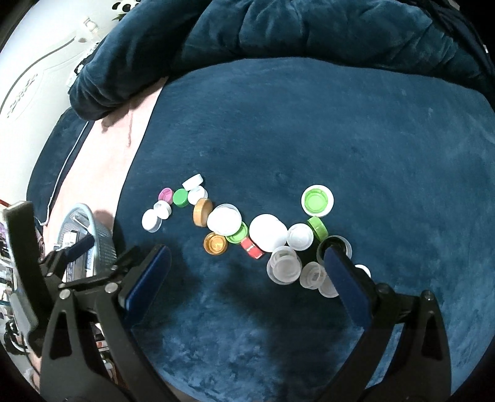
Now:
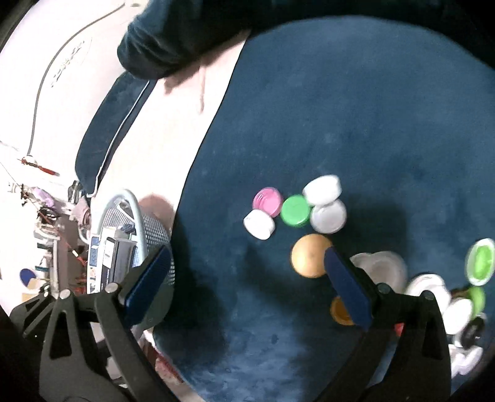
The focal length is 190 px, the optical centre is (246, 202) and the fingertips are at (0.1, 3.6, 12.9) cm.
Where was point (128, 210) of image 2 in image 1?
[84, 221]
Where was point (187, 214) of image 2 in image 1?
[123, 219]
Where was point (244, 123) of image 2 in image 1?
[156, 152]
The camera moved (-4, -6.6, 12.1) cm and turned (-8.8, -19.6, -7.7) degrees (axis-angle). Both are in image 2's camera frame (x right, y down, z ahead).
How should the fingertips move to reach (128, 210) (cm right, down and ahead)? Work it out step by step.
In image 1: (84, 221)
Lens distortion: too large to triangulate
Depth by eye ≈ 26.4 cm
Right of the camera ≈ -19.1 cm
Down from the camera ≈ 1.3 cm
Offset = (right, down, depth) - fingertips = (-19.1, 1.3, 26.4) - (0.1, 3.6, 12.9) = (-19.2, -2.3, 13.5) cm
Is that point where the fingertips would close? no
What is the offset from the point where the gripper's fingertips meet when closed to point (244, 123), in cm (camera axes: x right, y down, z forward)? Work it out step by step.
In image 1: (156, 152)
Lens distortion: too large to triangulate
Depth by eye ≈ 24.1 cm
Right of the camera ≈ -0.3 cm
Down from the camera ≈ -10.7 cm
Offset = (right, down, depth) - fingertips = (-0.3, -10.7, 24.1) - (0.1, 3.6, 12.9) = (-0.4, -14.3, 11.2) cm
Is that point where the fingertips would close? no
